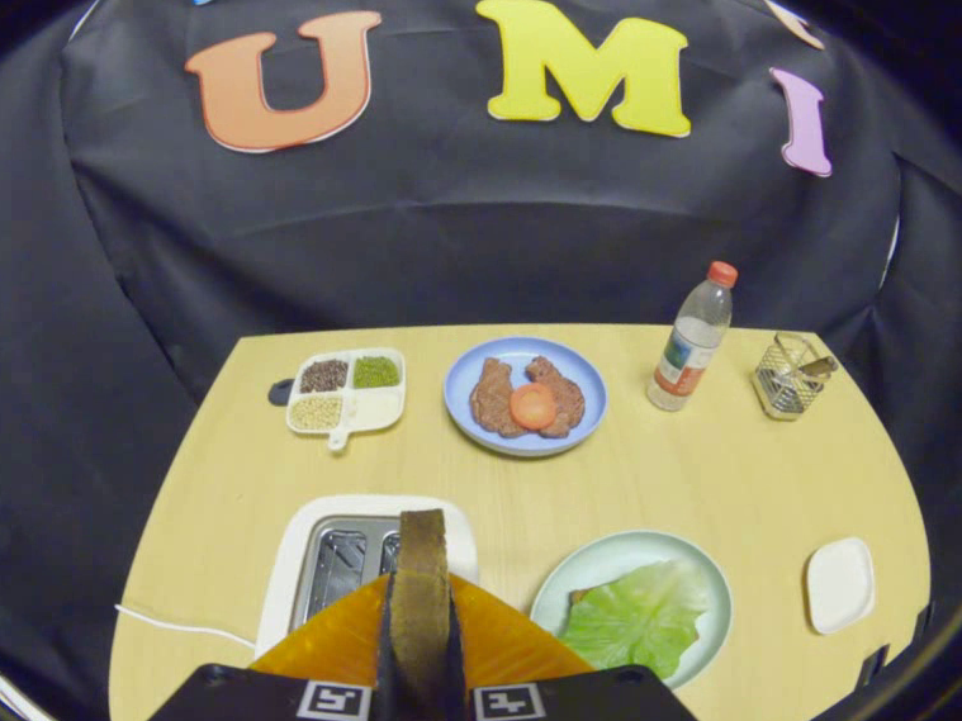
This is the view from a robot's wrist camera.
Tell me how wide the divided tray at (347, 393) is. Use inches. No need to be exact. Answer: 6 inches
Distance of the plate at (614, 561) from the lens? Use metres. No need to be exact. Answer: 0.34 metres
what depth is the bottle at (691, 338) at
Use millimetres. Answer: 400 millimetres
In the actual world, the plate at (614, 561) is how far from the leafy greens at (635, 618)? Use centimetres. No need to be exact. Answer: 7 centimetres
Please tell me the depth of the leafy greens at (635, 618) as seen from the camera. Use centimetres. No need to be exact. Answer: 28 centimetres
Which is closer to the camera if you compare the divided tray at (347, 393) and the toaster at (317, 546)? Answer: The toaster
